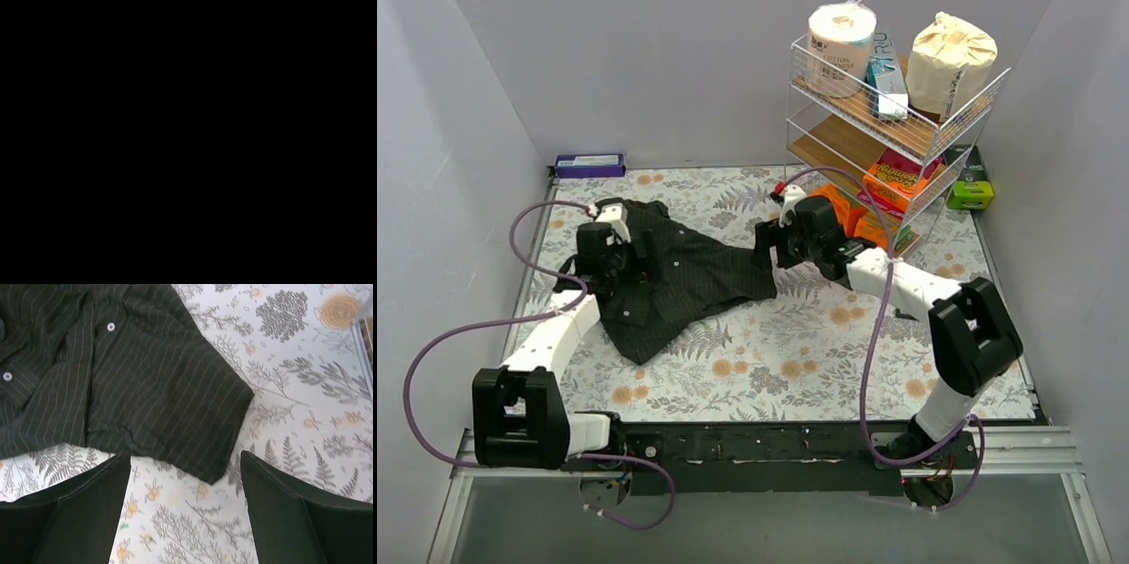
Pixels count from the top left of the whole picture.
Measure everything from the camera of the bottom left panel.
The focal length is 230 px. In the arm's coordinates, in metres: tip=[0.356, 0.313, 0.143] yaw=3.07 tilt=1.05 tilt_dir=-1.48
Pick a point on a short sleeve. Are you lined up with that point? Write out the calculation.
Short sleeve: pixel (221, 418)
Spot straight below the gripper: (214, 458)
Offset right in the image: about 0.011 m
Offset up in the image: about 0.043 m
Image right, in the arm's axes = (cos(yaw), sin(yaw)) = (cos(3.07), sin(3.07)) = (-0.997, 0.072)
Image up, in the arm's axes = (-sin(yaw), cos(yaw)) = (-0.072, -0.997)
Move = offset right * image right + offset up * image up = 0.011 * (-0.997, 0.072) + 0.043 * (-0.072, -0.997) = (-0.014, -0.042) m
Goal = tip + move = (0.356, 0.313) + (-0.014, -0.042) = (0.342, 0.271) m
Distance to move = sqrt((-0.014)^2 + (-0.042)^2) = 0.044 m
Lined up (within 0.02 m)? 0.044 >= 0.02, so no
